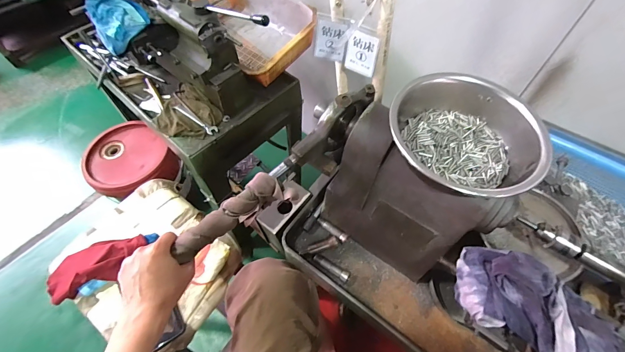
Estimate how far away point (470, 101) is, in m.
0.348
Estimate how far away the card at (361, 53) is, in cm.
57.5
